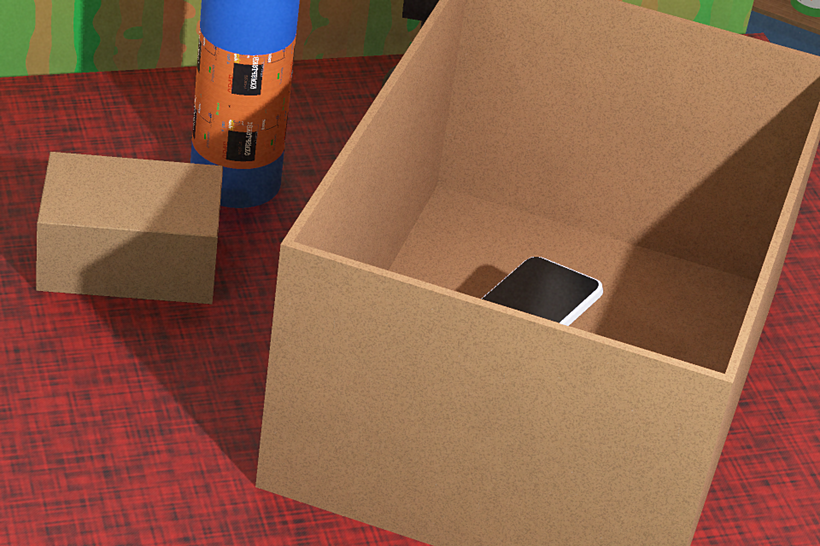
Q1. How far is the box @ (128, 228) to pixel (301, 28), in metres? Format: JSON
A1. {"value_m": 0.43}

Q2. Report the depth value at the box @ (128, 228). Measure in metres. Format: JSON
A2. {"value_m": 1.64}

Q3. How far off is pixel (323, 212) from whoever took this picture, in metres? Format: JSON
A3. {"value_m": 1.47}

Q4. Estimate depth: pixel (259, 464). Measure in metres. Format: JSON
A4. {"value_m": 1.53}

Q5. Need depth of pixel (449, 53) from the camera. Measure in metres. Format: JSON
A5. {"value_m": 1.72}

